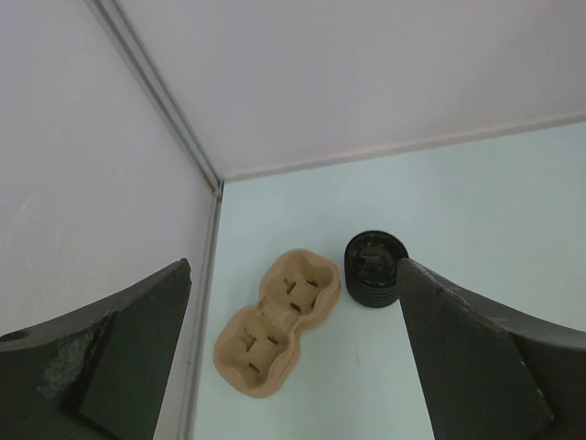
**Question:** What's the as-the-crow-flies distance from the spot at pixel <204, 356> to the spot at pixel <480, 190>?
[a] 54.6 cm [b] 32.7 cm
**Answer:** a

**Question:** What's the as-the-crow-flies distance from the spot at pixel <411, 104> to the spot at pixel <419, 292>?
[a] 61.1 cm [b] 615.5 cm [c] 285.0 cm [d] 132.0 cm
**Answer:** a

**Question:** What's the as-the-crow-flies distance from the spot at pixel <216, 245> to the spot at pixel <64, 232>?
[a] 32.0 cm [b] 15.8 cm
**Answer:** a

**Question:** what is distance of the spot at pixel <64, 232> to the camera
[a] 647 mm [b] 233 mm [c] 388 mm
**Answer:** c

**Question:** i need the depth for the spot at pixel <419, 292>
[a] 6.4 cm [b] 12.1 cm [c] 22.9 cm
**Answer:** b

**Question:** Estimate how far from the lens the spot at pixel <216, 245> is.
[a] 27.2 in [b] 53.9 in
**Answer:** a

